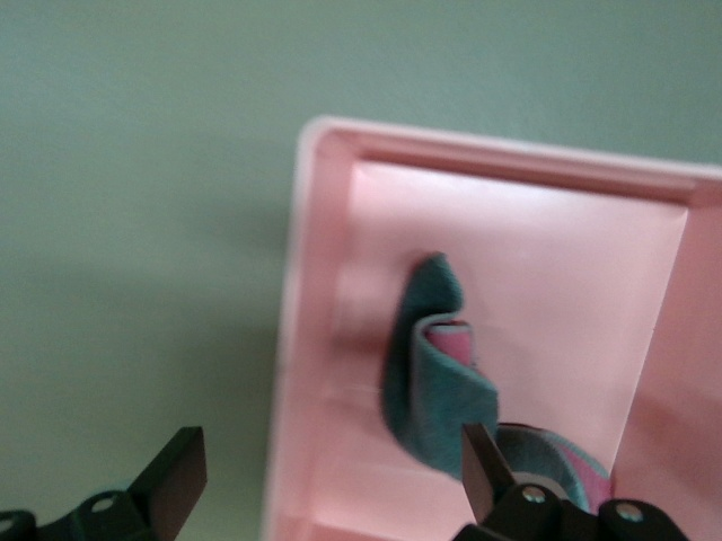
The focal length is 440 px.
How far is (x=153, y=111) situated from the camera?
1.030 feet

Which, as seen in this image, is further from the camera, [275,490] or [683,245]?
[683,245]

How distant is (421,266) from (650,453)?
19.8 centimetres

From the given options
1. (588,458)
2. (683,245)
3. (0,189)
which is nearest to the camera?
(683,245)

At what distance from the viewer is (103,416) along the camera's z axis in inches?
14.68

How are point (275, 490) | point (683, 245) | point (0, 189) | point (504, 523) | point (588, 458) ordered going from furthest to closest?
point (0, 189) → point (588, 458) → point (683, 245) → point (275, 490) → point (504, 523)

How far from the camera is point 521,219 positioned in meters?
0.29

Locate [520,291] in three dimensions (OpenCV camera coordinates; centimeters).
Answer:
(10.9, 1.3, 30.3)

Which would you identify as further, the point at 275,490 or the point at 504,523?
the point at 275,490

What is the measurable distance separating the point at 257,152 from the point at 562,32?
0.700 ft

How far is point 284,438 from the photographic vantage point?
242 millimetres

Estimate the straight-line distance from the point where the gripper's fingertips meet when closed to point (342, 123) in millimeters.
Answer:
132

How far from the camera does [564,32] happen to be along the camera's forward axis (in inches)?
10.62

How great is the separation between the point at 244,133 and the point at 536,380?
0.27m

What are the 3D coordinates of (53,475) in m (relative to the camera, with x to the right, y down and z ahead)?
(-0.280, 0.184, 0.391)

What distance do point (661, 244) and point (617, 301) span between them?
0.05m

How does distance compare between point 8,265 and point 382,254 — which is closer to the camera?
point 382,254

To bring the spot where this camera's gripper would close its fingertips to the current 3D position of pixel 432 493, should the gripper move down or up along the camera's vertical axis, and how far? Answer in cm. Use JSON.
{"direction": "down", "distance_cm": 11.2}

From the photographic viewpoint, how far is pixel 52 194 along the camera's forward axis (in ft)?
1.11

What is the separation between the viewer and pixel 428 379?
26.2 centimetres

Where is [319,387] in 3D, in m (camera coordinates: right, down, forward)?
(-0.032, 0.083, 0.315)

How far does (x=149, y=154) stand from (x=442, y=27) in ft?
0.74

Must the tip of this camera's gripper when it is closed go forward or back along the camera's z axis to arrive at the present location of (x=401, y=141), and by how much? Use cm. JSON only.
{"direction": "forward", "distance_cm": 5.2}

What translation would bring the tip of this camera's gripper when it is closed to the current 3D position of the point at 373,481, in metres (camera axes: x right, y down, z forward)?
(0.019, 0.105, 0.177)

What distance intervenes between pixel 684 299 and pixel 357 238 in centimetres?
21.7

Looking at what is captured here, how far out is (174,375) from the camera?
35.5cm

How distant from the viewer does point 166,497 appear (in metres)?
0.12
